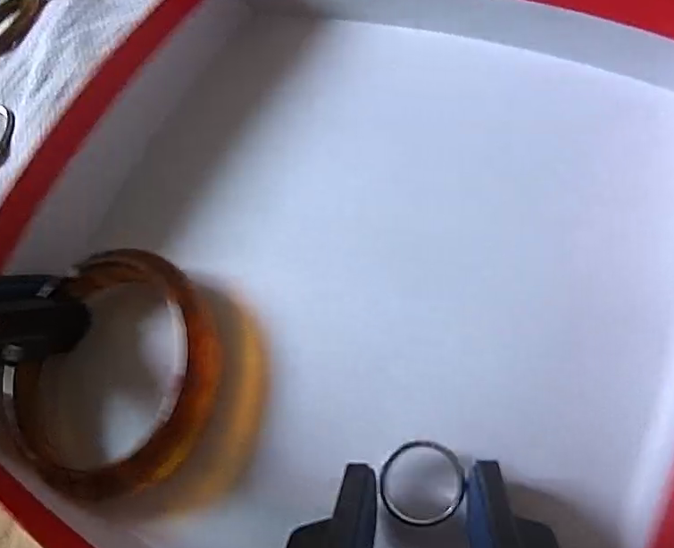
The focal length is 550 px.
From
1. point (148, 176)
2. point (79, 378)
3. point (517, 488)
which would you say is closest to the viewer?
point (517, 488)

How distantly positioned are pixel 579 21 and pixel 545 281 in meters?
0.091

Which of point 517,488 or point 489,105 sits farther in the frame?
point 489,105

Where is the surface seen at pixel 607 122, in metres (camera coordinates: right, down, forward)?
(0.084, -0.051, 0.156)

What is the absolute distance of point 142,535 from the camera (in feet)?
0.416

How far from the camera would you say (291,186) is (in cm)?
17.2

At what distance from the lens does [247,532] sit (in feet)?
0.400

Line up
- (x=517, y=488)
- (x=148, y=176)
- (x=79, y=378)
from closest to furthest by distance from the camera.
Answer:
(x=517, y=488), (x=79, y=378), (x=148, y=176)

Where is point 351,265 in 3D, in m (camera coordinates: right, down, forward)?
(0.004, -0.002, 0.152)

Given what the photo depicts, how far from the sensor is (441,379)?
0.130 metres

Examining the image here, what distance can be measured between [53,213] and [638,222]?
189 millimetres

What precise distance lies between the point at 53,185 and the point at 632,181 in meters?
0.189

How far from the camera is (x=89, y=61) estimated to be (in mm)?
248

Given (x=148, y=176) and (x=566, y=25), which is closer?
(x=566, y=25)

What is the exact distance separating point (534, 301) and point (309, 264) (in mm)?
63

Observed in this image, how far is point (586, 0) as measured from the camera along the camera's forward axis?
0.145 metres

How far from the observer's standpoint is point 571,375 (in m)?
0.122

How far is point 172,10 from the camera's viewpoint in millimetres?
192

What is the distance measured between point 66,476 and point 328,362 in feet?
0.274

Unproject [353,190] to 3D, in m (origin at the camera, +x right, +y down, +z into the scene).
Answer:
(0.004, -0.025, 0.165)

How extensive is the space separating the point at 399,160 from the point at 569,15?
7.5cm

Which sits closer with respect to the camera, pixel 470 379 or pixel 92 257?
pixel 470 379

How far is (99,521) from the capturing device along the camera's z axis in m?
0.131
